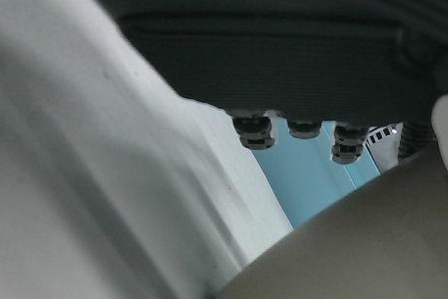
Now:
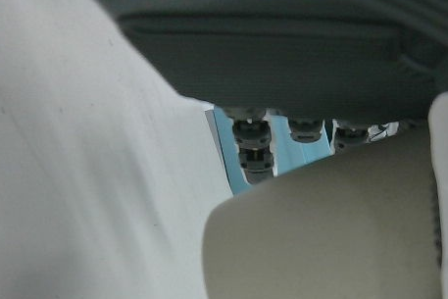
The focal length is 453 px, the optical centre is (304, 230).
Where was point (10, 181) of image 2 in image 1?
[150, 146]
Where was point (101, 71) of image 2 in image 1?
hidden
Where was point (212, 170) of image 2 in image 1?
hidden
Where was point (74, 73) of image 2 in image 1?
hidden
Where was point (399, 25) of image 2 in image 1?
on the gripper
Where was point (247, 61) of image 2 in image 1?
on the gripper
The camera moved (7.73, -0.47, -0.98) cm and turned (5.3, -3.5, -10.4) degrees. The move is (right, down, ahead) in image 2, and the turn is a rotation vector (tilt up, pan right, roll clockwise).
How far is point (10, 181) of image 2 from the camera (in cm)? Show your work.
In image 1: (150, 146)
Lens distortion: small
Corrected for the turn = (150, 146) rotated by (-5.3, 3.5, 10.4) degrees = (195, 167)
Disparity in x = 195 − 10 = 185 px
Pixels from centre = 195 − 304 = -109 px
Depth = (focal length × move right − pixels from centre × move ahead) / disparity = (453 × 7.73 − (-109) × (-0.98)) / 185 = (3501.69 − 106.82) / 185 = 3394.87 / 185 = 18.4 cm
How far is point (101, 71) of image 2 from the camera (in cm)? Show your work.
In image 1: hidden, so can't triangulate
Estimated depth ≈ 28.4 cm
